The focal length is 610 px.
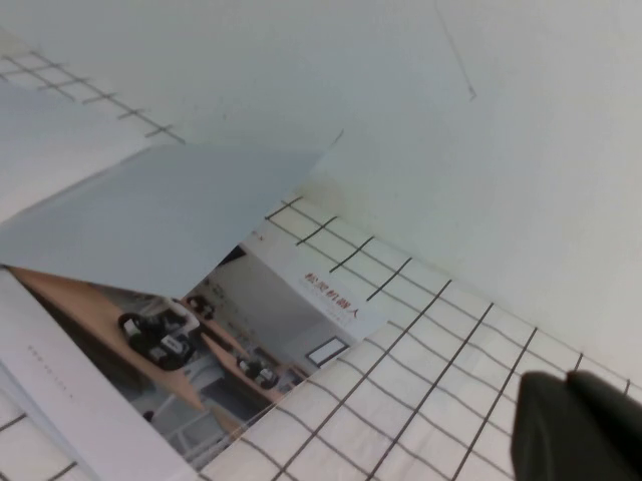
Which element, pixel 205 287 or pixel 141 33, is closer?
pixel 205 287

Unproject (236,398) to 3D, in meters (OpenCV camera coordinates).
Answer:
(-0.058, 0.102, 0.428)

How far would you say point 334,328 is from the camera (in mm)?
514

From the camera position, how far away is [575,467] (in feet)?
0.27

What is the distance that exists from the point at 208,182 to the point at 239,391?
0.22 m

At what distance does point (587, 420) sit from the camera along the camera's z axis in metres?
0.10

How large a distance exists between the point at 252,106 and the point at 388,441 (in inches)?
15.24

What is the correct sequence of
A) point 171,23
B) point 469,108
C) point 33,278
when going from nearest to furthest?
point 33,278 → point 469,108 → point 171,23

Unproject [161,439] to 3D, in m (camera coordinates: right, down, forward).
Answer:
(-0.099, 0.116, 0.383)

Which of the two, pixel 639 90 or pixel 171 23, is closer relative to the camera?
pixel 639 90

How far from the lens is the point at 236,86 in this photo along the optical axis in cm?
65.8

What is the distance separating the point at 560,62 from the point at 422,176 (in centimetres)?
16.2

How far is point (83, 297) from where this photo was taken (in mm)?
455

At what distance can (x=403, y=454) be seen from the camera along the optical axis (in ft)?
1.43

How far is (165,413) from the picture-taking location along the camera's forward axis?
399 mm

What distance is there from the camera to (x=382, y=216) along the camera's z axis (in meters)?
0.64

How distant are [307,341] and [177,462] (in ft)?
0.50

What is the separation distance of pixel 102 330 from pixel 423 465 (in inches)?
9.77

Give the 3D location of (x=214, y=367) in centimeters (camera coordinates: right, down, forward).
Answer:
(-7.7, 8.3, 44.4)

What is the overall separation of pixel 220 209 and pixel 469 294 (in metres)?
0.27

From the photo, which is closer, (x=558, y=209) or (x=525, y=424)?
(x=525, y=424)

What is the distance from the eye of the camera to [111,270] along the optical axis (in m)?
0.46

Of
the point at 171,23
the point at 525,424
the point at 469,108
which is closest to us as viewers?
the point at 525,424
